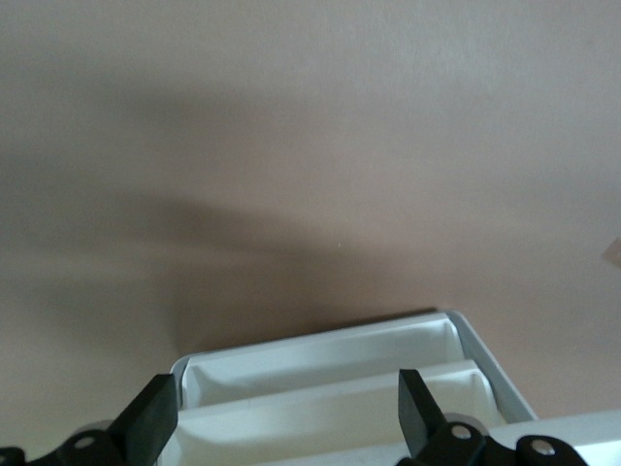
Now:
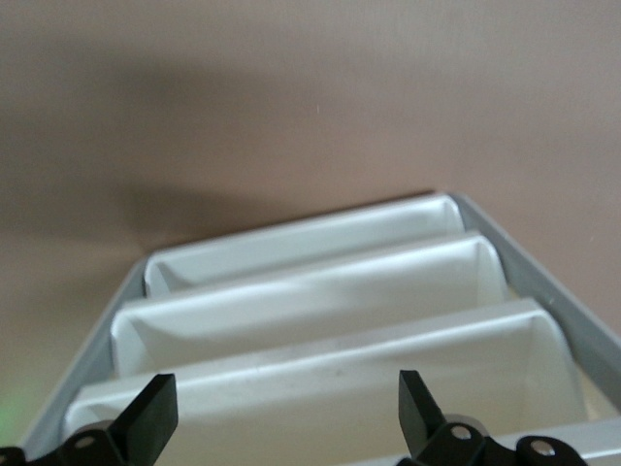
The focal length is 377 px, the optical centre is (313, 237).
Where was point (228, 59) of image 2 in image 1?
[268, 208]
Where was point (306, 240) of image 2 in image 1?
[324, 350]
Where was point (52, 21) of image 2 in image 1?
[131, 181]
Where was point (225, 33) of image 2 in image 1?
[267, 189]
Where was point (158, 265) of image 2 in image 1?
[193, 369]
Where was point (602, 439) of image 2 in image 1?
out of view
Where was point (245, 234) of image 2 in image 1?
[271, 342]
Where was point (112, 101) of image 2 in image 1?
[168, 236]
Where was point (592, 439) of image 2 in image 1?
out of view
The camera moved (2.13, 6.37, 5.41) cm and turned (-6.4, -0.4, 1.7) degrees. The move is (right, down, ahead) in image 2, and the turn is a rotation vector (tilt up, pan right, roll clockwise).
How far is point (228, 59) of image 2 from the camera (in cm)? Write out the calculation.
Match in image 1: (268, 208)
Lens distortion: small
Corrected for the turn = (268, 208) rotated by (6.4, 0.4, -1.7) degrees = (269, 166)
Shift in y = 166 − 59 = 107 px
Pixels from centre = 166 − 237 = -71 px
Depth = (focal length × move down − pixels from centre × move ahead) ÷ shift = (377 × 6.37 − (-71) × 5.41) ÷ 107 = (2401.49 − (-384.11)) ÷ 107 = 2785.6 ÷ 107 = 26.0 cm
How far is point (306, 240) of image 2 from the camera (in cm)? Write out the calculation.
Match in image 1: (324, 350)
Lens distortion: small
Corrected for the turn = (324, 350) rotated by (6.4, 0.4, -1.7) degrees = (329, 305)
Shift in y = 305 − 240 = 65 px
Pixels from centre = 305 − 237 = 68 px
Depth = (focal length × move down − pixels from centre × move ahead) ÷ shift = (377 × 6.37 − 68 × 5.41) ÷ 65 = (2401.49 − 367.88) ÷ 65 = 2033.61 ÷ 65 = 31.3 cm
